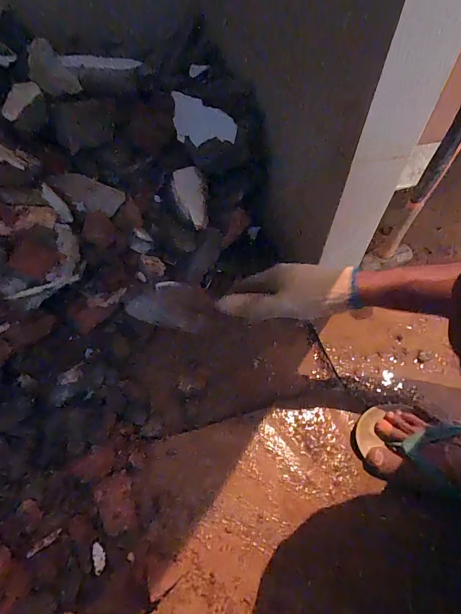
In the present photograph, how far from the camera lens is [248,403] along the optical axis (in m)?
0.568

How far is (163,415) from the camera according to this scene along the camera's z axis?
539 mm

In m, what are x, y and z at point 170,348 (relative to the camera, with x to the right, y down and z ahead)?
(-0.101, 0.069, 0.597)

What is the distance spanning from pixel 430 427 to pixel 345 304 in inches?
9.39

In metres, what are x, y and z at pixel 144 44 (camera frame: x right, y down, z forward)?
(-0.156, -0.476, 0.637)

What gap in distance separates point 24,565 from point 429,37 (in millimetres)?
835

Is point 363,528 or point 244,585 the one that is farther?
point 363,528

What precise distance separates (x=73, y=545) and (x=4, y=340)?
0.275 metres

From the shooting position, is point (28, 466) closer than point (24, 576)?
No

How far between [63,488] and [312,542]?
0.335 metres

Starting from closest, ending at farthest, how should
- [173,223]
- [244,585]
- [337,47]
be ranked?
1. [337,47]
2. [244,585]
3. [173,223]

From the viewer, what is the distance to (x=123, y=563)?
43.9 centimetres

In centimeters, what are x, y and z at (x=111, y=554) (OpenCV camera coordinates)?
(-14.4, 29.9, 44.1)

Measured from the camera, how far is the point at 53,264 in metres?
0.514

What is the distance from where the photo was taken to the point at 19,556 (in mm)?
422

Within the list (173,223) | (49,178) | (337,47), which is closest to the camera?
(337,47)

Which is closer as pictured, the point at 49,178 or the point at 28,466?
the point at 28,466

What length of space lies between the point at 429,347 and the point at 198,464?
0.435 metres

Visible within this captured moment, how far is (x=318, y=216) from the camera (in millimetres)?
532

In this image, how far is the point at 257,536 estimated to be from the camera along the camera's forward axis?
0.465 m

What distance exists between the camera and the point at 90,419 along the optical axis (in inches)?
20.27

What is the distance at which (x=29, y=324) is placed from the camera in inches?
20.18

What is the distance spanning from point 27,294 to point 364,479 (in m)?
0.535
